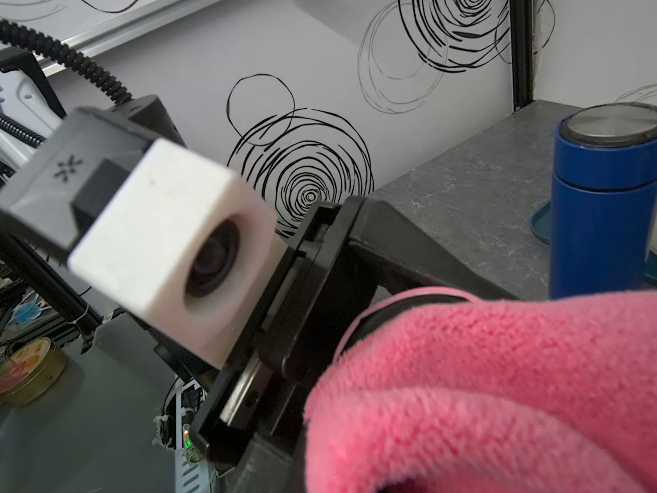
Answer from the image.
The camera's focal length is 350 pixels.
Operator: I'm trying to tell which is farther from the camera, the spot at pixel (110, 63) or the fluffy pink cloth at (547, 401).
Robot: The spot at pixel (110, 63).
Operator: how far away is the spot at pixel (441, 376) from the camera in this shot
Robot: 7.1 cm.
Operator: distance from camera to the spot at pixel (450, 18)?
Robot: 67.6 cm.
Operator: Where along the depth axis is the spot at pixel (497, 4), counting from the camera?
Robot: 69.5 cm.
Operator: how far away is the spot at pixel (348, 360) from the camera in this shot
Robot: 7.8 cm.
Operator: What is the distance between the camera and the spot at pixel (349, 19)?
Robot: 61.4 cm.
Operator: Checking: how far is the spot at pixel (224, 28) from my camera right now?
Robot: 55.3 cm.
